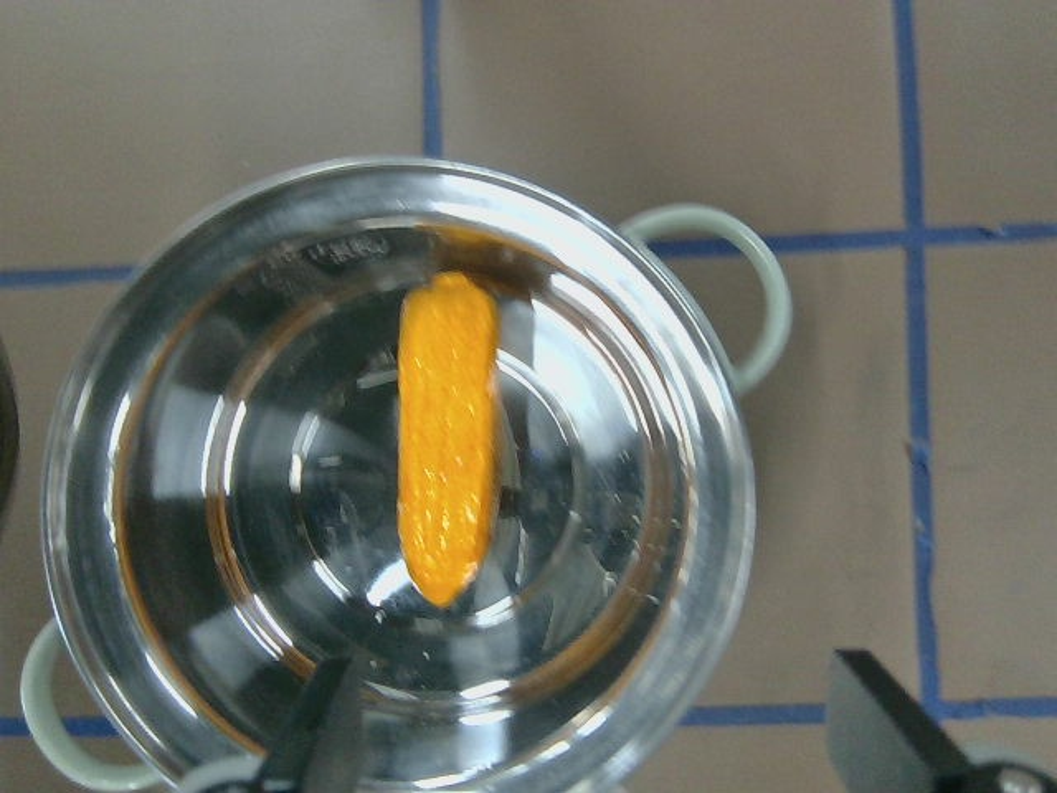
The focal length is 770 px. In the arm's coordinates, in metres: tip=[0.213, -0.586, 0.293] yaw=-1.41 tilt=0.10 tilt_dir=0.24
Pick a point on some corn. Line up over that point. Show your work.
Corn: pixel (450, 455)
Going straight down, the gripper lands at: (562, 507)
Offset right in the image: about -0.050 m
Offset up in the image: about 0.030 m
Image right, in the arm's axes = (cos(yaw), sin(yaw)) = (cos(-1.41), sin(-1.41)) = (0.160, -0.987)
Image up, in the arm's axes = (-sin(yaw), cos(yaw)) = (0.987, 0.160)
Move = offset right * image right + offset up * image up = -0.050 * (0.160, -0.987) + 0.030 * (0.987, 0.160) = (0.022, 0.054) m
New position = tip + move = (0.213, -0.586) + (0.022, 0.054) = (0.235, -0.532) m
Length of the move = sqrt(0.022^2 + 0.054^2) = 0.058 m
Lined up before moving (within 0.02 m)? 0.058 >= 0.02, so no
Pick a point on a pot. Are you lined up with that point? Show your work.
Pot: pixel (99, 494)
Going straight down, the gripper lands at: (562, 507)
Offset right in the image: about -0.186 m
Offset up in the image: about 0.021 m
Image right, in the arm's axes = (cos(yaw), sin(yaw)) = (cos(-1.41), sin(-1.41)) = (0.160, -0.987)
Image up, in the arm's axes = (-sin(yaw), cos(yaw)) = (0.987, 0.160)
Move = offset right * image right + offset up * image up = -0.186 * (0.160, -0.987) + 0.021 * (0.987, 0.160) = (-0.009, 0.187) m
New position = tip + move = (0.213, -0.586) + (-0.009, 0.187) = (0.204, -0.399) m
Length of the move = sqrt((-0.009)^2 + 0.187^2) = 0.187 m
Lined up (within 0.02 m)? 0.187 >= 0.02, so no
